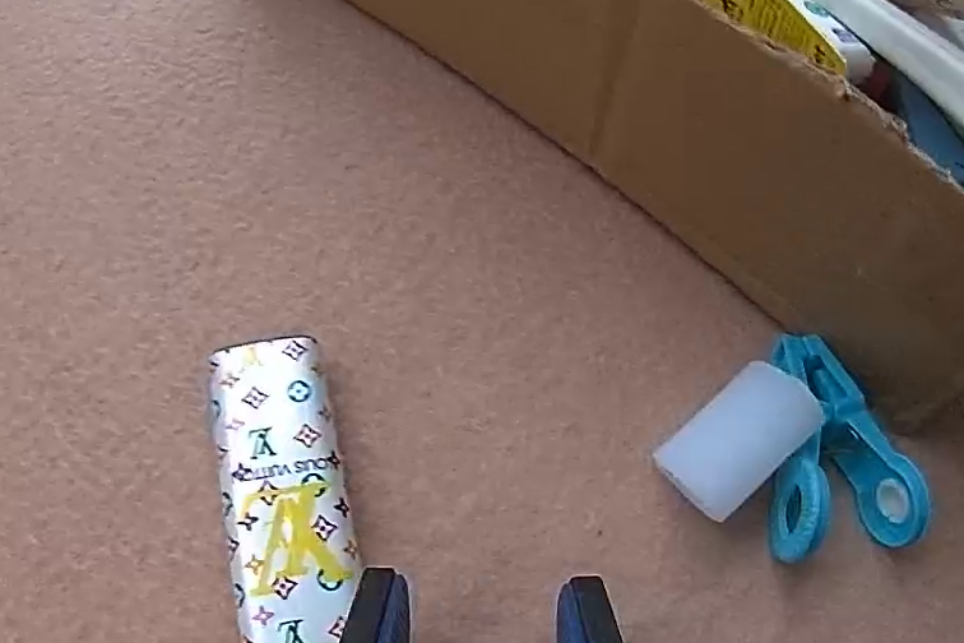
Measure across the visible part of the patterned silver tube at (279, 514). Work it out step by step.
Actual size ~ 2.2 cm
Edges: (223, 522), (347, 505)
Size in the image = sqrt((347 - 223)**2 + (522 - 505)**2) = 125 px
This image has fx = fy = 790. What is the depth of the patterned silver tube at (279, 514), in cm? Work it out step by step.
Depth = focal length * actual size / size in the image = 790 * 2.2 / 125 = 13.9 cm
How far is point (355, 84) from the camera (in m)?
0.194
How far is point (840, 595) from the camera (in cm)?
15.1
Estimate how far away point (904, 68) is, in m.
0.169
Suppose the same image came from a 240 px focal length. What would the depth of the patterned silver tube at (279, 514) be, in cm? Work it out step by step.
Depth = focal length * actual size / size in the image = 240 * 2.2 / 125 = 4.2 cm
